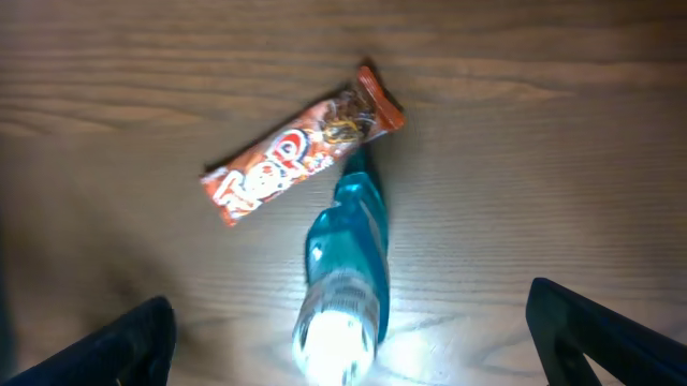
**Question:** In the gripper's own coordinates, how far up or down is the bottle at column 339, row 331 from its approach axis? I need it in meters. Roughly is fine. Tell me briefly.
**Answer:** The gripper should go 0.03 meters down.

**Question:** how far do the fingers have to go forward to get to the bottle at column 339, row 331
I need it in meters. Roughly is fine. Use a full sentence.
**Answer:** The gripper's remaining advance to be level with the bottle at column 339, row 331 is 0.02 meters.

